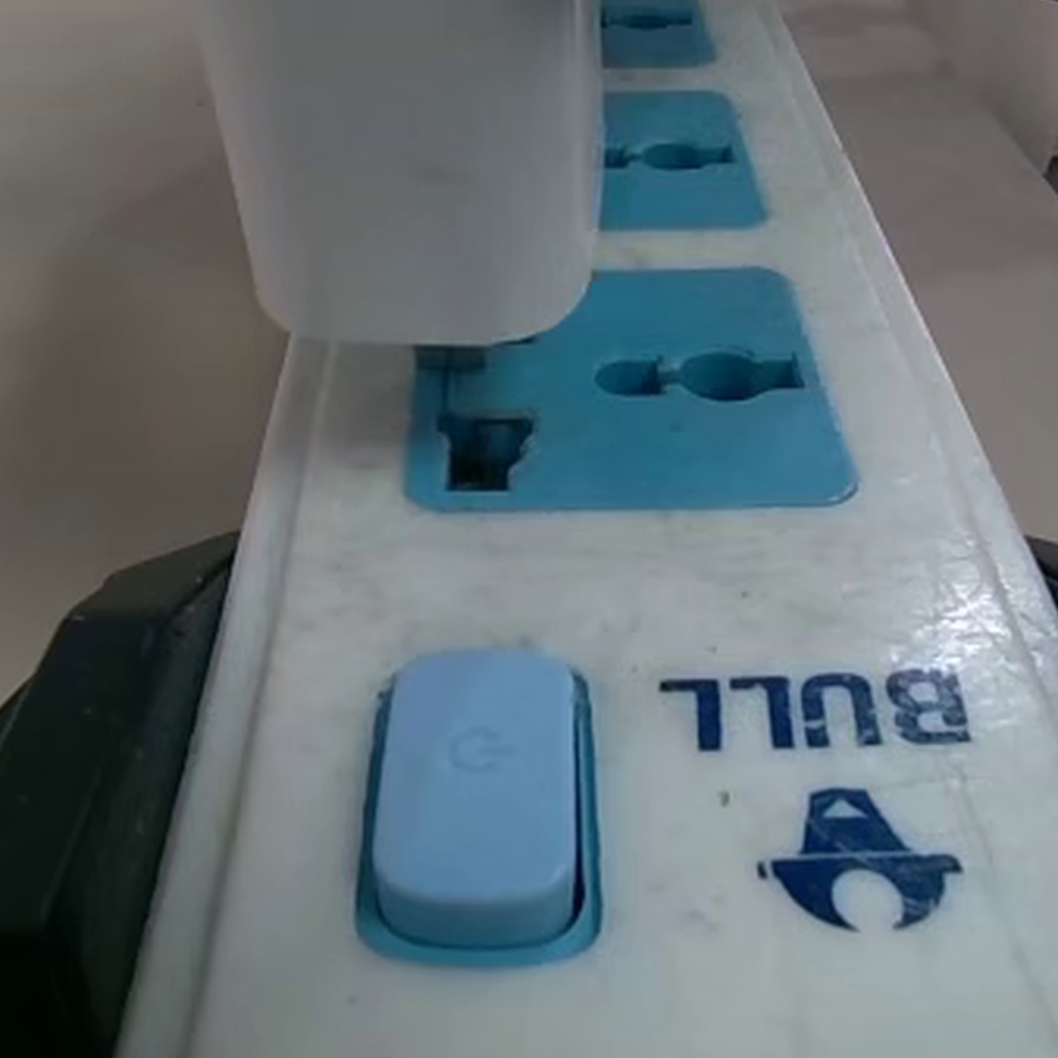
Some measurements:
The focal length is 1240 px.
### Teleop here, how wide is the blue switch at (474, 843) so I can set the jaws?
1.1cm

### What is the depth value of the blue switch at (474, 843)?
6.7cm

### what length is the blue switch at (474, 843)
1.8cm

